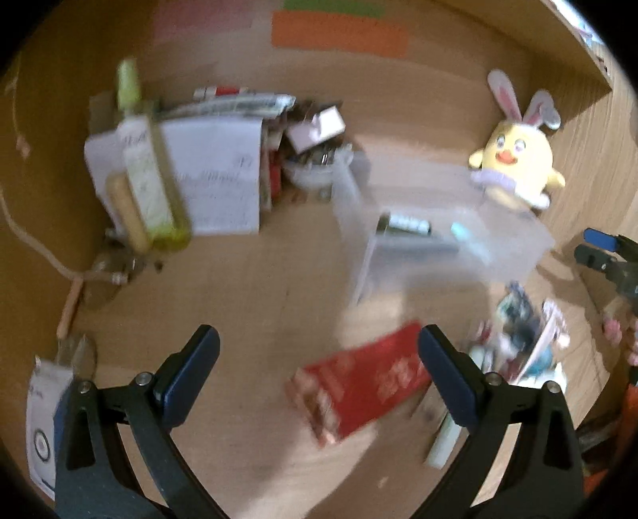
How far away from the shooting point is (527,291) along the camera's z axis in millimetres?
235

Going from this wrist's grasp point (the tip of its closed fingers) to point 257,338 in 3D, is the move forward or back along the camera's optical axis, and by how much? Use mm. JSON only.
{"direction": "forward", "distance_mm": 60}

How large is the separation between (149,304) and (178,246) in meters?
0.081

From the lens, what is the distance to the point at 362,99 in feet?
1.071

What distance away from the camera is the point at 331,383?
145mm

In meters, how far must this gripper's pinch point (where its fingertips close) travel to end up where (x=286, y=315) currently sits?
0.084

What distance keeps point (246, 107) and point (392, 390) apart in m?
0.297

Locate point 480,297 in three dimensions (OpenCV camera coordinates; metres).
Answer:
(0.180, 0.043, 0.229)

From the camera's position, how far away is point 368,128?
0.364m

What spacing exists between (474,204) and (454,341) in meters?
0.259

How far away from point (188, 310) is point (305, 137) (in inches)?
9.62

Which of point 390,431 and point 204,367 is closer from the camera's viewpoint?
point 204,367

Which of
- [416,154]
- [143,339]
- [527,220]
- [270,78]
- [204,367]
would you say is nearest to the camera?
[204,367]

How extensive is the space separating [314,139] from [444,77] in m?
0.277

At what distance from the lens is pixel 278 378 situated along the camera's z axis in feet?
0.551

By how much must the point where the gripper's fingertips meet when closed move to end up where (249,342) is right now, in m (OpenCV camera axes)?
(-0.057, 0.034, 0.057)

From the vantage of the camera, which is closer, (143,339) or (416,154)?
(143,339)

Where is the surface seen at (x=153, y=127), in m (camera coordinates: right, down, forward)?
(-0.153, -0.122, 0.165)

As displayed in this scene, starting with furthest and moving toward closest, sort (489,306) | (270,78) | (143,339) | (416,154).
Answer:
(416,154)
(270,78)
(489,306)
(143,339)

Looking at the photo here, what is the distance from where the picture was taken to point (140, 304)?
199 millimetres

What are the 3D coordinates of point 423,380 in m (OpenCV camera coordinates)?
(0.081, 0.095, 0.162)

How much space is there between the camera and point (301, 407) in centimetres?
13.4

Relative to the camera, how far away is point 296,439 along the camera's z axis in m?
0.135

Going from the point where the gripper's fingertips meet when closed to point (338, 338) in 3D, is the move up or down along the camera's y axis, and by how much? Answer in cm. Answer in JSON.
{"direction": "down", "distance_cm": 3.1}

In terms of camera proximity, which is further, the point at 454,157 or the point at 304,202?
the point at 454,157

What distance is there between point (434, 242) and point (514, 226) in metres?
0.219

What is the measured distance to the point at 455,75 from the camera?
0.293m
